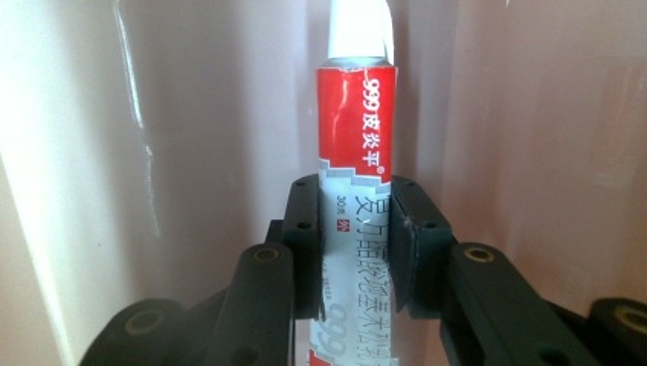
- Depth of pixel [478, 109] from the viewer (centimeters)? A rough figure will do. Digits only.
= 11
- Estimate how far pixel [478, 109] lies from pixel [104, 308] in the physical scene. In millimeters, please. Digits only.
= 153
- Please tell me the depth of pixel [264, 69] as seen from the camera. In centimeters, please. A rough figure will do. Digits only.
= 10
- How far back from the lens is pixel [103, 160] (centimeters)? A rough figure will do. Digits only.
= 11
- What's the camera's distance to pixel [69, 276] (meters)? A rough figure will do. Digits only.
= 0.12
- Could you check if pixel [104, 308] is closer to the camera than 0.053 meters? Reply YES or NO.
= NO
